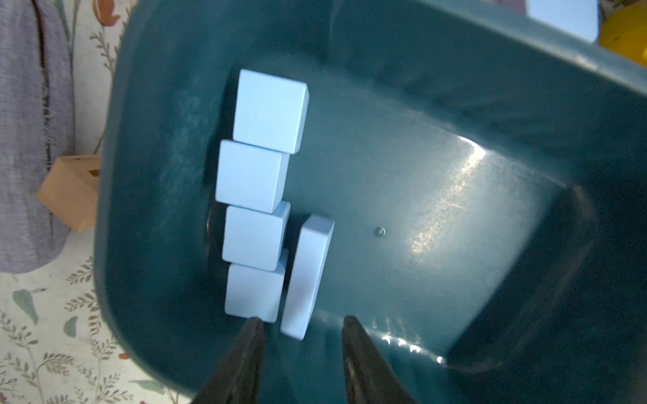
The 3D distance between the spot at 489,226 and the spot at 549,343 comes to 7.8 centimetres.
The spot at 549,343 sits 13.6 centimetres from the camera.
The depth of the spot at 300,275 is 12.2 centimetres.
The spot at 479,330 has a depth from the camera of 14.8 centimetres.
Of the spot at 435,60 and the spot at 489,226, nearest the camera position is the spot at 435,60.
